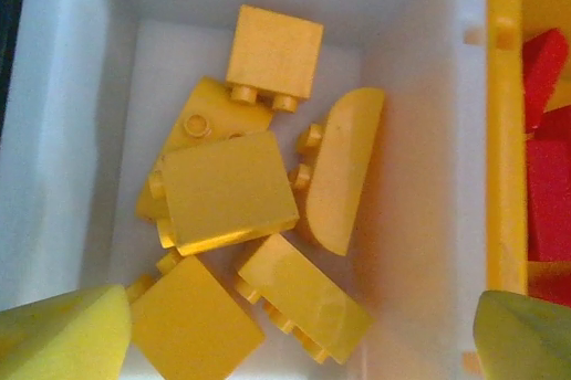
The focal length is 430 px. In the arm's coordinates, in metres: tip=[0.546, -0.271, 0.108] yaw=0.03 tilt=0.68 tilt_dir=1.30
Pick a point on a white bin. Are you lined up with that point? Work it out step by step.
White bin: at (418, 55)
Where the gripper would land if it went straight down: (265, 282)
Error right in the picture ≈ 0.045 m
Error up in the picture ≈ 0.074 m
Picture right, in the arm's axes = (cos(yaw), sin(yaw)) = (cos(0.03), sin(0.03)) = (1.000, 0.030)
Picture up, in the arm's axes = (-sin(yaw), cos(yaw)) = (-0.030, 1.000)
Move = error right × picture right + error up × picture up = 0.045 × (1.000, 0.030) + 0.074 × (-0.030, 1.000) = (0.043, 0.075) m
Target = tip + move = (0.546, -0.271) + (0.043, 0.075) = (0.589, -0.196) m
Length of the move = √(0.043² + 0.075²) = 0.086 m
Lined up (within 0.02 m)? 0.086 ≥ 0.02, so no
